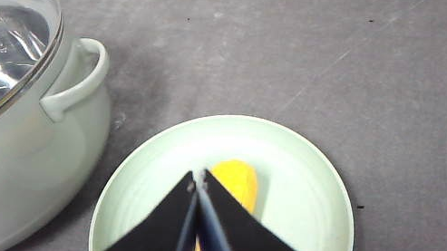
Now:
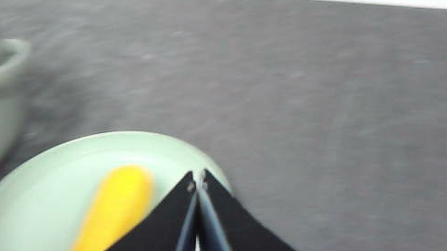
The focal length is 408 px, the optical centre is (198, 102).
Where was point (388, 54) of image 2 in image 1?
out of view
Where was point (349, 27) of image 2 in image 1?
out of view
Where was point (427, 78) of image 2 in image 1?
out of view
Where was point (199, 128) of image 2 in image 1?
[292, 98]
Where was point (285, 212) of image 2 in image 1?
[408, 196]
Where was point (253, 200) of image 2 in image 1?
[368, 184]
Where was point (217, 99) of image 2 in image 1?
[305, 60]
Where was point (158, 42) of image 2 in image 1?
out of view
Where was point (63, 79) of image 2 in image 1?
[136, 52]
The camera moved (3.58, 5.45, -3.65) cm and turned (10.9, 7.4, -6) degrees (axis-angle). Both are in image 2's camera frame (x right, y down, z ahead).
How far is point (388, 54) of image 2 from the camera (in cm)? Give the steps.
Same point in image 1: out of view, so can't triangulate
Estimated depth ≈ 58.5 cm
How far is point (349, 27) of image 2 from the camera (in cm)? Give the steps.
Same point in image 1: out of view, so can't triangulate
Estimated depth ≈ 66.4 cm
